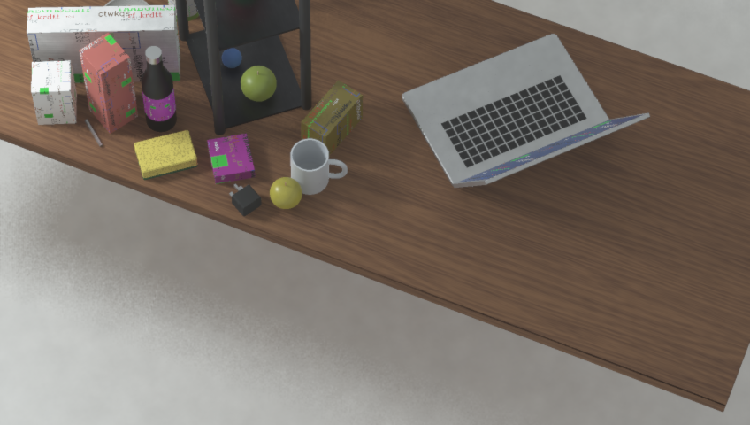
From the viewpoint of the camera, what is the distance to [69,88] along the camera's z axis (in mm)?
4345

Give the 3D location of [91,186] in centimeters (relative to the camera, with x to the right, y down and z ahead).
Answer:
(-63.2, -5.8, 509.6)

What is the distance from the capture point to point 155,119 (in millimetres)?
4400

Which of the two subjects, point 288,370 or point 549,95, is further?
point 288,370

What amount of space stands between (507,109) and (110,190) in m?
1.068

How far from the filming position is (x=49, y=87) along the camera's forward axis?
4346 millimetres

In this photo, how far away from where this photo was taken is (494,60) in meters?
4.518

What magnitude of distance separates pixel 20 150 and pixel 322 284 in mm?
760

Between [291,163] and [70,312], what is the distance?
85.2 centimetres

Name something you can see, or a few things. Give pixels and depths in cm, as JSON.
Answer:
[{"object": "box", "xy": [231, 158], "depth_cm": 437.6}, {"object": "ball", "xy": [232, 57], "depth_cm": 447.6}]

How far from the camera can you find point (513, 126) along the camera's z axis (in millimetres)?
4441

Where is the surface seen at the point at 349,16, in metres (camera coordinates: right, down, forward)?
(-0.051, -0.393, 4.581)

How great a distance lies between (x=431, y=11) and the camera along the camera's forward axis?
459.0 cm

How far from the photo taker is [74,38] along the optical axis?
4356 millimetres

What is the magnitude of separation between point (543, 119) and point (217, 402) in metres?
0.963

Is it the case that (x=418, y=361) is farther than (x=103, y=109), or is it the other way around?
(x=418, y=361)

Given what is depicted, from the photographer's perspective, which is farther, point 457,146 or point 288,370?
point 288,370

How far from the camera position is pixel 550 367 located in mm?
4890
